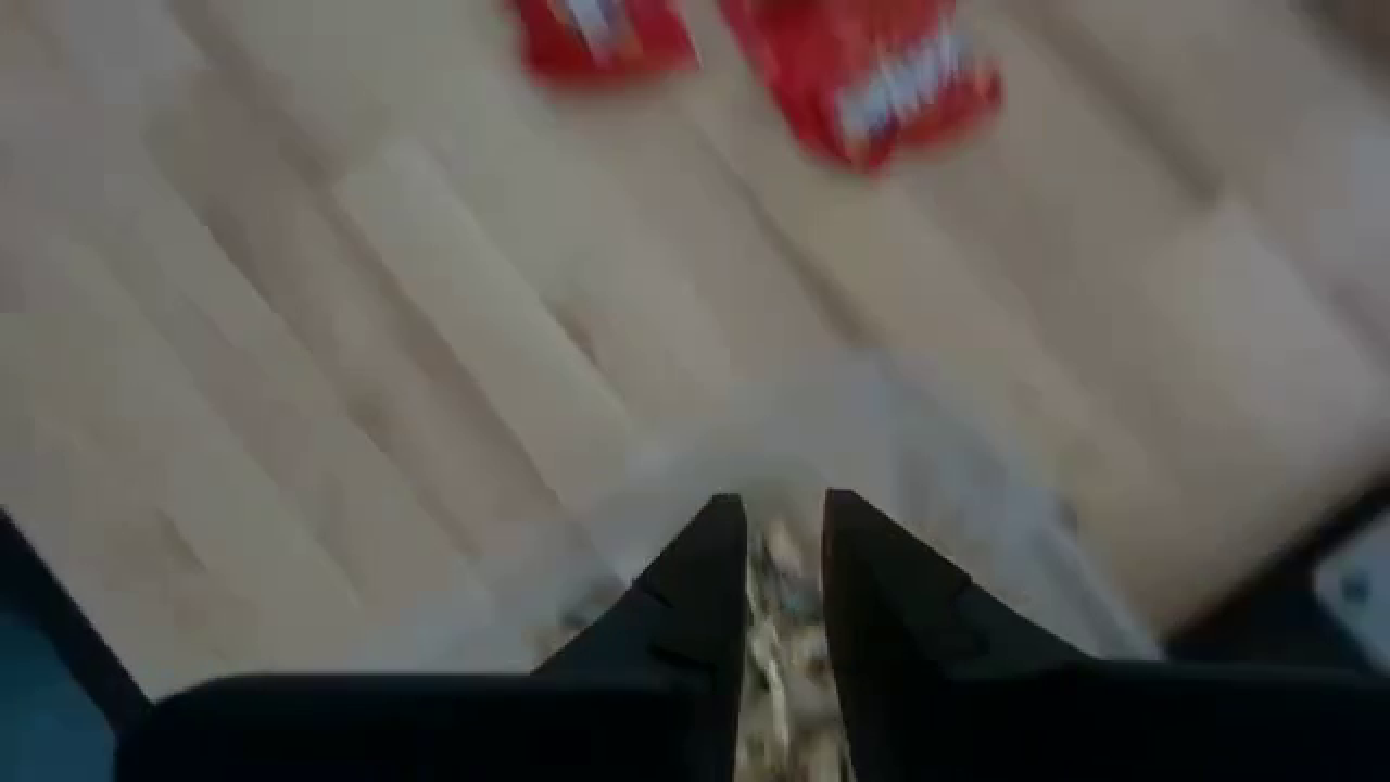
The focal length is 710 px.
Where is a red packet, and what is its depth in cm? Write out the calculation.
Pixel: (876, 77)
Edges: (767, 85), (1000, 85)
Apparent span = 1000 - 767 = 233 px
Actual span ≈ 8.9 cm
Distance from the camera = focal length · actual span / apparent span = 710 · 8.9 / 233 = 27.1 cm
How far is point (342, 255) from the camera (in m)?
0.297
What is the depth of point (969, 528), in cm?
27.6
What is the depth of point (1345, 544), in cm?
25.7
